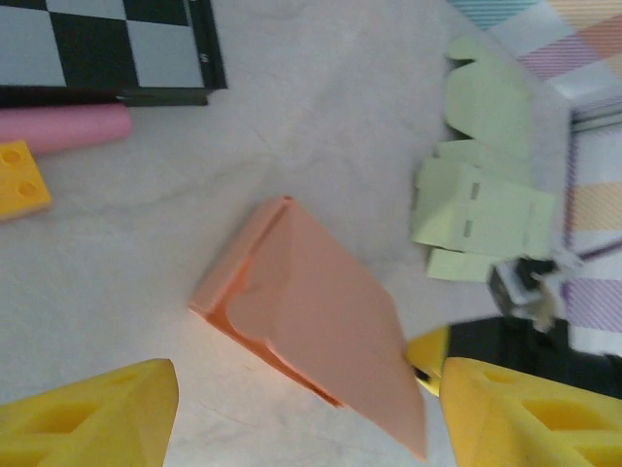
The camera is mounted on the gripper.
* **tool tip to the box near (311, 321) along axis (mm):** 105
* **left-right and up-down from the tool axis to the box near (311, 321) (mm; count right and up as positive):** +3, -66
